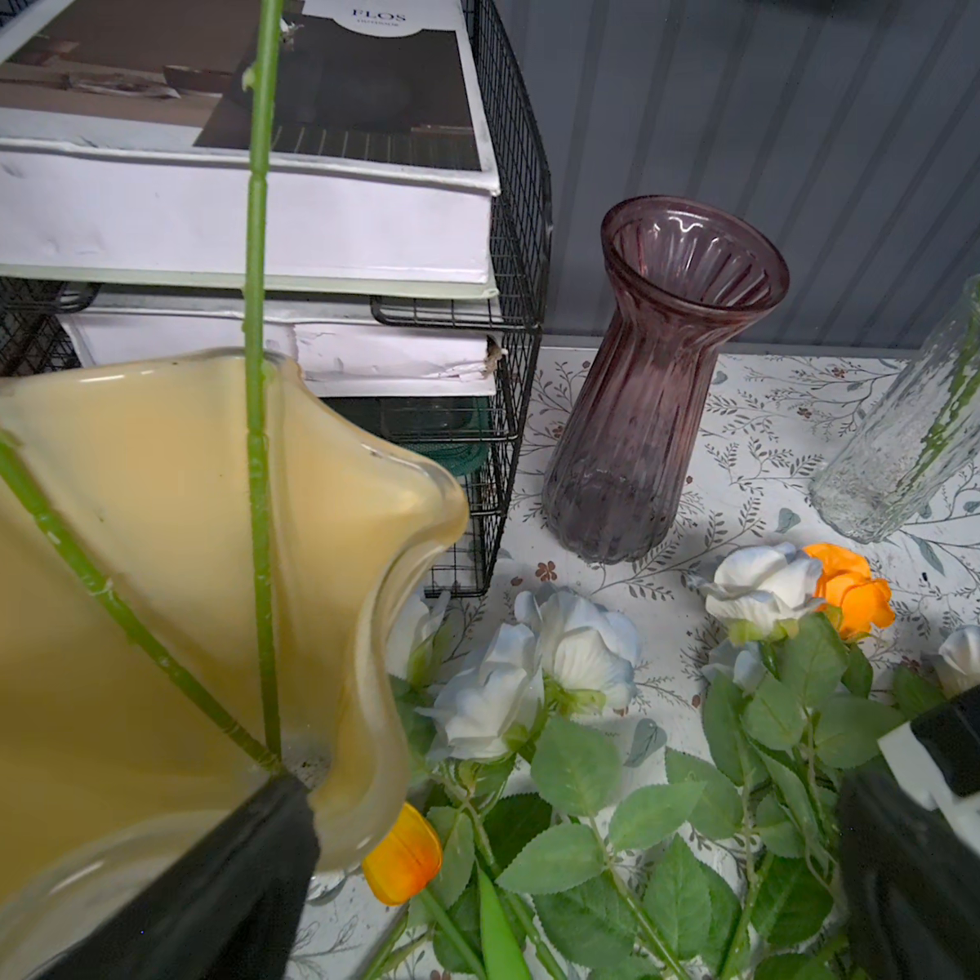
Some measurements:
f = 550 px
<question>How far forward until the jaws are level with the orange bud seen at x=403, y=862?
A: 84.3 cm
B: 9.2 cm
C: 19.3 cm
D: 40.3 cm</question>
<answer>B</answer>
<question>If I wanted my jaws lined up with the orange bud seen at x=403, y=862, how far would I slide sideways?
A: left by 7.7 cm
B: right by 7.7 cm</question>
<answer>A</answer>
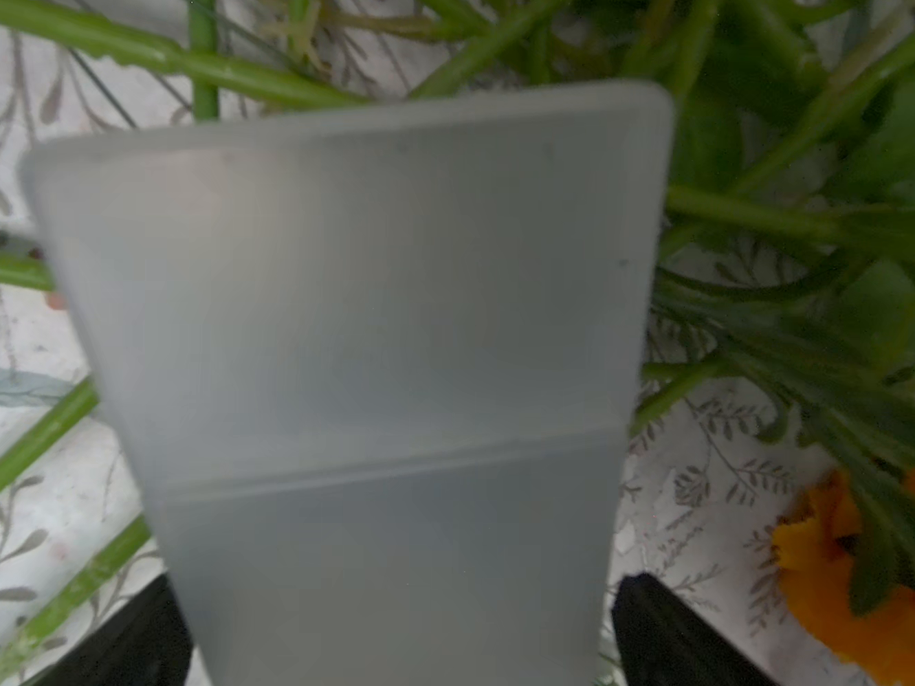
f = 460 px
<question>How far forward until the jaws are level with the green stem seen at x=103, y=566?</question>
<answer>1.2 cm</answer>
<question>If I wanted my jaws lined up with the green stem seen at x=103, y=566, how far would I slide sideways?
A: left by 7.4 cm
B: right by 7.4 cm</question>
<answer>A</answer>
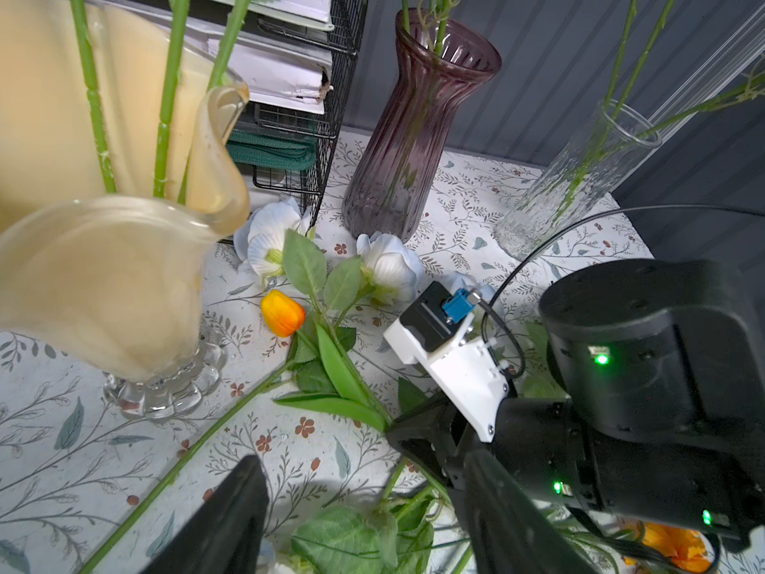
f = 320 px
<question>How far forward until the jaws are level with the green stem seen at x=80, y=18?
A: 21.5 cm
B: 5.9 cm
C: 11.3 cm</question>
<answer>C</answer>
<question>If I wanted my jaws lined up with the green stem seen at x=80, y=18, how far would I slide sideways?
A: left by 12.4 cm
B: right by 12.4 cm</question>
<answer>A</answer>
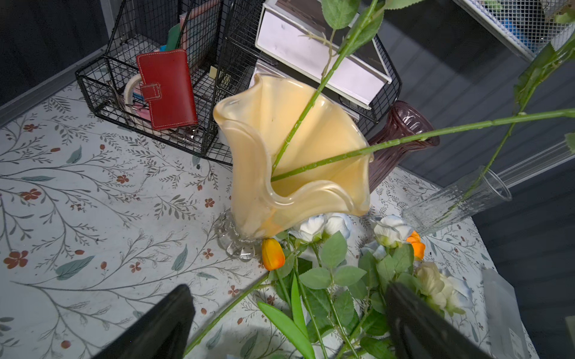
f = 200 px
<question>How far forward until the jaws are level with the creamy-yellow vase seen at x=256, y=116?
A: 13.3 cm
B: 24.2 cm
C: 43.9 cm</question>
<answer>A</answer>
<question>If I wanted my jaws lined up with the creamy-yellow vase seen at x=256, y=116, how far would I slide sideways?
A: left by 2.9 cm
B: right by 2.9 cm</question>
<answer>A</answer>
